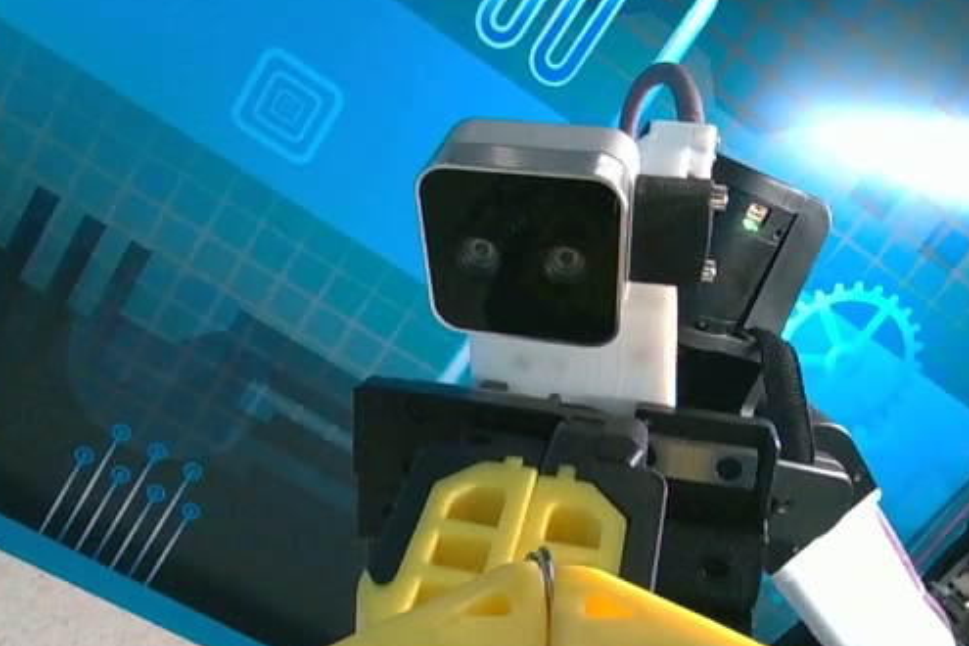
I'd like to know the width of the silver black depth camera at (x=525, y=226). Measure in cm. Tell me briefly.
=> 4.1 centimetres, roughly.
